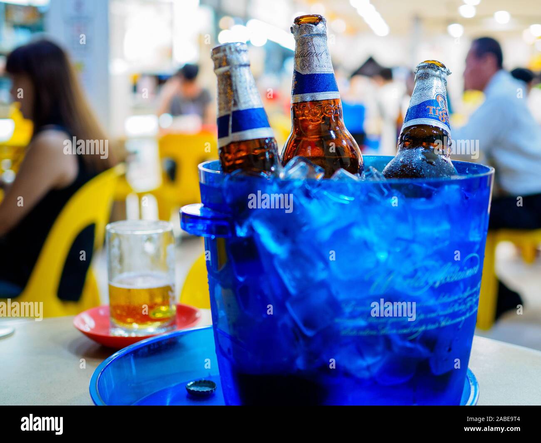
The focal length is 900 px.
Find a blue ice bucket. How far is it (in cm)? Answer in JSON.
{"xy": [343, 283], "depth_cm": 65.5}
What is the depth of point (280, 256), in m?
0.66
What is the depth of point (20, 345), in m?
0.97
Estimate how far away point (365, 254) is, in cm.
65.4
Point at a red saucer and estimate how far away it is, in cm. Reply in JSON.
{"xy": [102, 324], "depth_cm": 101.9}
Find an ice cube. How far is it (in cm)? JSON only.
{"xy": [313, 309], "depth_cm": 66.1}
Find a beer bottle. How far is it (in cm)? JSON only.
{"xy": [317, 104], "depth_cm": 79.1}
